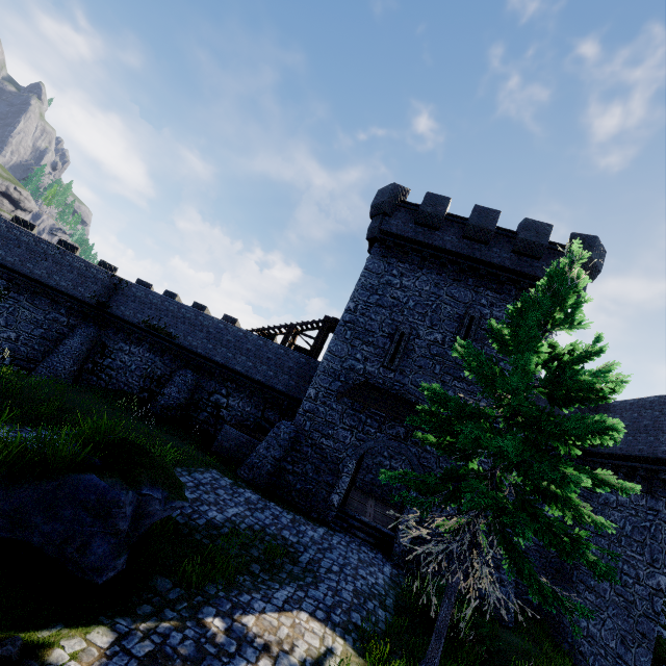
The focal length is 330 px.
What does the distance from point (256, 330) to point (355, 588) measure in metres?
16.0

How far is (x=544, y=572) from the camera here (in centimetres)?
1559

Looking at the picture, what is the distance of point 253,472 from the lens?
15008 millimetres

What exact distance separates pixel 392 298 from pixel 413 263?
2250mm

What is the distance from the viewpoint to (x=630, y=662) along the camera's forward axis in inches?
427

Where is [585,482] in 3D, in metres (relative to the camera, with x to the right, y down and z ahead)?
(4.29, 2.54, 5.66)

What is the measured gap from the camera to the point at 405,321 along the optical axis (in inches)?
667

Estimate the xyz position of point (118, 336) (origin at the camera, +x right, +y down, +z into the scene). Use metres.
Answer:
(-14.90, 0.25, 23.09)

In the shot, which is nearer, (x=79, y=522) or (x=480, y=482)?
(x=79, y=522)

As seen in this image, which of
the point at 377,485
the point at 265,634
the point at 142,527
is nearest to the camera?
the point at 265,634

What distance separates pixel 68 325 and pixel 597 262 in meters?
31.6

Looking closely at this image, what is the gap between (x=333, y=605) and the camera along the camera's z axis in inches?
324

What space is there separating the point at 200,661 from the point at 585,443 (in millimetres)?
7591

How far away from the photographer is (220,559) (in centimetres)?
790

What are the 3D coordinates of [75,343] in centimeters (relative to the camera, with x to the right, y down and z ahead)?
(-1710, 73, 2211)

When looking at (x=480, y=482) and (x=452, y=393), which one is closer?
(x=480, y=482)

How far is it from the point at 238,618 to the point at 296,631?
125 centimetres

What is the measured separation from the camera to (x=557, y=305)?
303 inches

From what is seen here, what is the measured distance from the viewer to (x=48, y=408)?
12.3m

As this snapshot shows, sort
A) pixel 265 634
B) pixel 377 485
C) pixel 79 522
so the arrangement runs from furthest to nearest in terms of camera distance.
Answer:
pixel 377 485
pixel 265 634
pixel 79 522

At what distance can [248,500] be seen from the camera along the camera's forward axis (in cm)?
1248

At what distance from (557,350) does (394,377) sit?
317 inches

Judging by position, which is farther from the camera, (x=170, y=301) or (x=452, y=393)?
(x=170, y=301)
